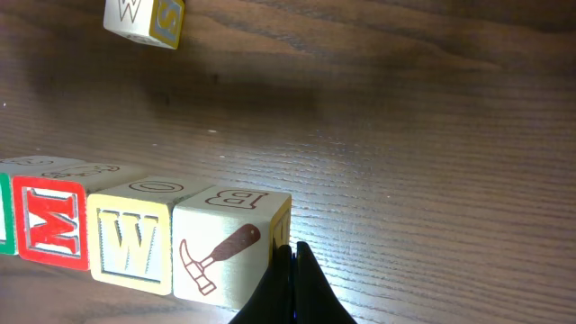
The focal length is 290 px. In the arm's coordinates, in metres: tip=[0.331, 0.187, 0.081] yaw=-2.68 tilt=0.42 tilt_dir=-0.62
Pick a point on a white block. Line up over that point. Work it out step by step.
White block: pixel (220, 256)
Going straight down, the gripper lands at: (315, 208)
Error right in the picture ≈ -0.015 m
Error up in the picture ≈ 0.008 m, ignoring height (the point only appears below the landing spot because of the viewpoint)
Picture right, in the arm's axes = (cos(yaw), sin(yaw)) = (cos(-2.68), sin(-2.68)) = (-0.895, -0.445)
Picture up, in the arm's axes = (-sin(yaw), cos(yaw)) = (0.445, -0.895)
Move = error right × picture right + error up × picture up = -0.015 × (-0.895, -0.445) + 0.008 × (0.445, -0.895) = (0.017, 0.000) m
New position = tip + move = (0.331, 0.187) + (0.017, 0.000) = (0.348, 0.187) m
Length of the move = √(0.017² + 0.000²) = 0.017 m
Lined up before the move (within 0.02 m)? 0.017 < 0.02, so yes
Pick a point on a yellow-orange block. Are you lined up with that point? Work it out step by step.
Yellow-orange block: pixel (133, 243)
Going straight down, the gripper lands at: (315, 208)
Error right in the picture ≈ -0.042 m
Error up in the picture ≈ 0.011 m, ignoring height (the point only appears below the landing spot because of the viewpoint)
Picture right, in the arm's axes = (cos(yaw), sin(yaw)) = (cos(-2.68), sin(-2.68)) = (-0.895, -0.445)
Picture up, in the arm's axes = (-sin(yaw), cos(yaw)) = (0.445, -0.895)
Move = error right × picture right + error up × picture up = -0.042 × (-0.895, -0.445) + 0.011 × (0.445, -0.895) = (0.042, 0.009) m
New position = tip + move = (0.331, 0.187) + (0.042, 0.009) = (0.373, 0.196) m
Length of the move = √(0.042² + 0.009²) = 0.043 m
Lined up (within 0.02 m)? 0.043 ≥ 0.02, so no
